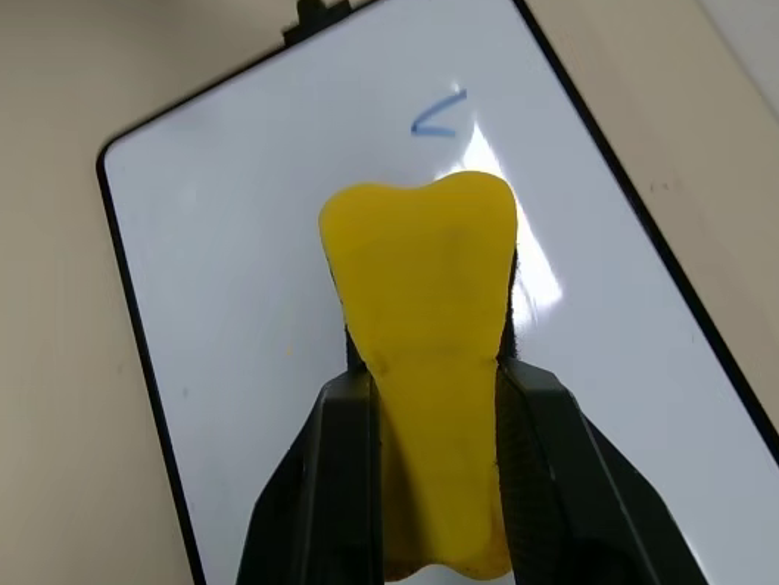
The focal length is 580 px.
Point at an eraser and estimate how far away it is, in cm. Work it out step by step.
Position in the image: (429, 361)
Edges: (413, 188), (464, 575)
Span in the image = √((464 - 413)² + (575 - 188)²) = 390 px
Real span ≈ 6.2 cm
Depth = focal length × real span / span in the image = 580 × 6.2 / 390 = 9.2 cm
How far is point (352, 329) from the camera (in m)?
0.096
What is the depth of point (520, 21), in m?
0.233
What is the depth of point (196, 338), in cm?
24.2
